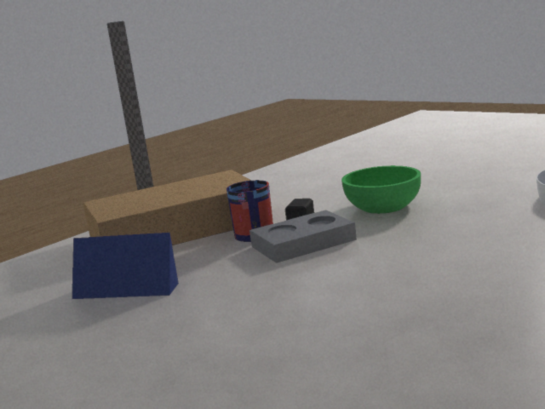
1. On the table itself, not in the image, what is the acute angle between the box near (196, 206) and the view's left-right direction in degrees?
23 deg.
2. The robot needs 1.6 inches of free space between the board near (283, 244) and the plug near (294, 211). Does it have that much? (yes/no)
No.
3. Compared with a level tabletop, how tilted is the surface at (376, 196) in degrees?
81 deg.
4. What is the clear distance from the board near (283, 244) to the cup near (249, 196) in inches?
0.5 inches.
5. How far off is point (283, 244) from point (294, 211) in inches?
4.2 inches.
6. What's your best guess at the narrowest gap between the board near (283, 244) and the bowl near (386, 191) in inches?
1.5 inches.
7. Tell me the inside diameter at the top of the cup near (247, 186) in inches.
1.7 inches.
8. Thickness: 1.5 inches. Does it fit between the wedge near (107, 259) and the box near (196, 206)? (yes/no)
Yes.
